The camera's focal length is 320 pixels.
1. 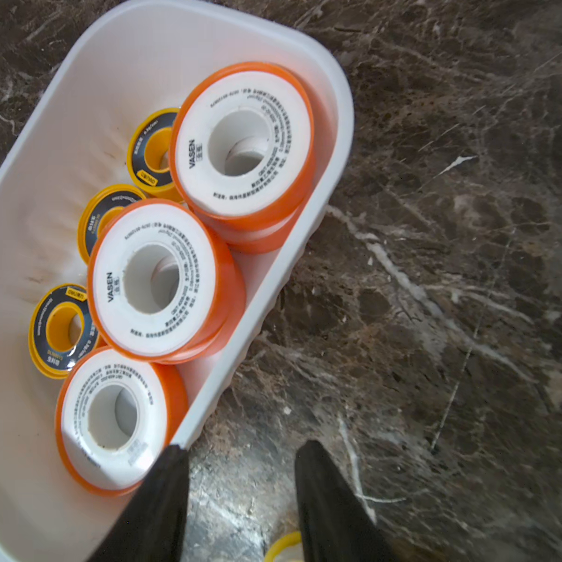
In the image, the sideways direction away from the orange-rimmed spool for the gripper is right.
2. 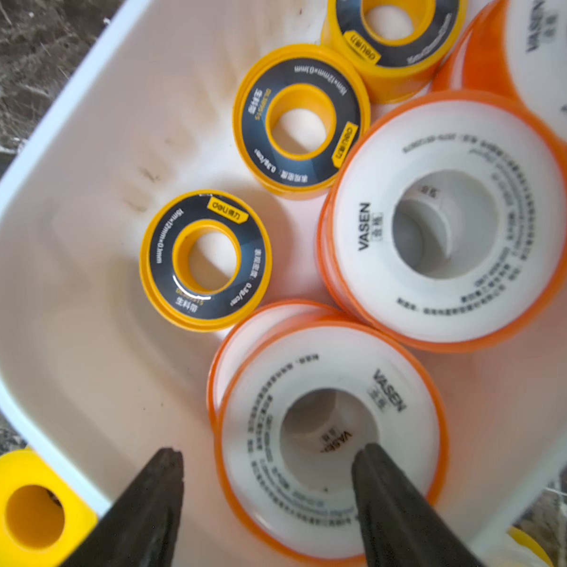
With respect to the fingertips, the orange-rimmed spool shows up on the right side of the frame.
